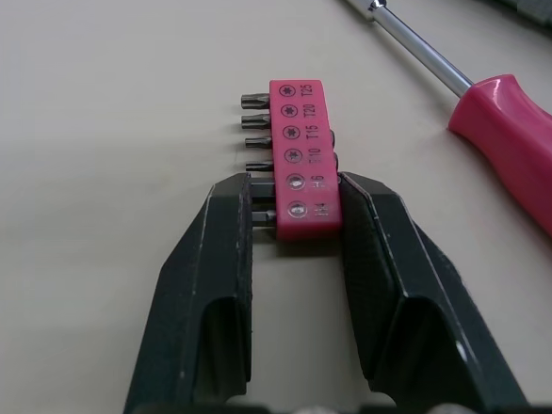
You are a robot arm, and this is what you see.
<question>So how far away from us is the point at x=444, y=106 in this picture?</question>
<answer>about 5.1 inches</answer>
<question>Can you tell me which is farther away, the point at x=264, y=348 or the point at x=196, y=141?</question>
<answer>the point at x=196, y=141</answer>
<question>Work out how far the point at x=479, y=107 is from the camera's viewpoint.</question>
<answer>about 4.4 inches</answer>
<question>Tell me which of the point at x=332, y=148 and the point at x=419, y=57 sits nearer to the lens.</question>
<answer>the point at x=332, y=148</answer>
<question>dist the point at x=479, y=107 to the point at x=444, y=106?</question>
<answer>about 0.8 inches</answer>
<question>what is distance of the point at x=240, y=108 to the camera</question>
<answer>about 4.7 inches</answer>
